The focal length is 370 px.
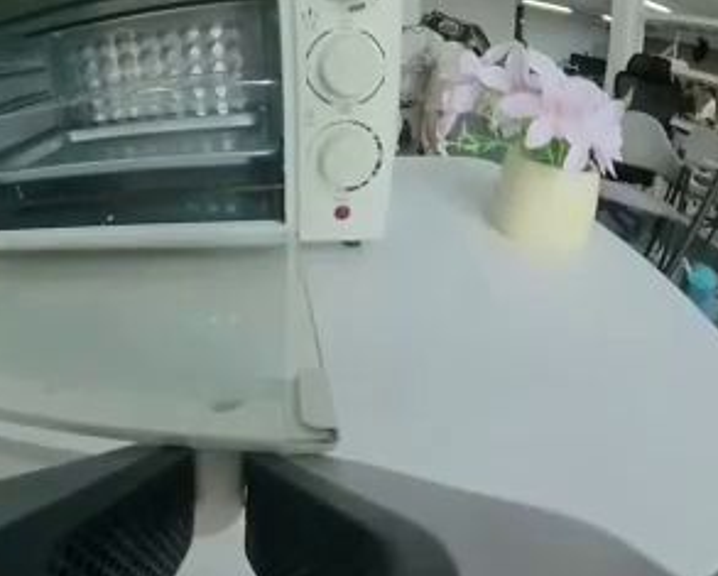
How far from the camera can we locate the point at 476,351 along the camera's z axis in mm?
253

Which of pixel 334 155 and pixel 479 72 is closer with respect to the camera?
pixel 334 155

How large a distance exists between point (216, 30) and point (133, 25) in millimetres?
107

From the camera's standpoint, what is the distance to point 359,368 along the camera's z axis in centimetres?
22.8

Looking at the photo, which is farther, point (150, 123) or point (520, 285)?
point (150, 123)

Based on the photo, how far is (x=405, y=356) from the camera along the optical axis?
0.794 feet

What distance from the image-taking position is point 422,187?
1.620 ft

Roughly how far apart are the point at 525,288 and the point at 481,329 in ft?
0.26

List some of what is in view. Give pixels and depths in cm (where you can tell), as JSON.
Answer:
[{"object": "door", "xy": [67, 341]}, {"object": "oven", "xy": [145, 82], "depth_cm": 37.8}]

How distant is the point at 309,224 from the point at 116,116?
1.194 feet

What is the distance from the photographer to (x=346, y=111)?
0.24 m

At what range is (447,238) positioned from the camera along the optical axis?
37.7 centimetres

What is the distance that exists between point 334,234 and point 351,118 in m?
0.09

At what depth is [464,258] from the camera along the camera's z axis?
348 millimetres

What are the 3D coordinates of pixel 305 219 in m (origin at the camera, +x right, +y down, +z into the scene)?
(-0.040, -0.053, 0.284)

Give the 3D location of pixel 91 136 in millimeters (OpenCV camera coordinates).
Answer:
(-346, -210, 378)

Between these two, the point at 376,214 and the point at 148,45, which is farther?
the point at 148,45

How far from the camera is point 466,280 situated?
1.046ft
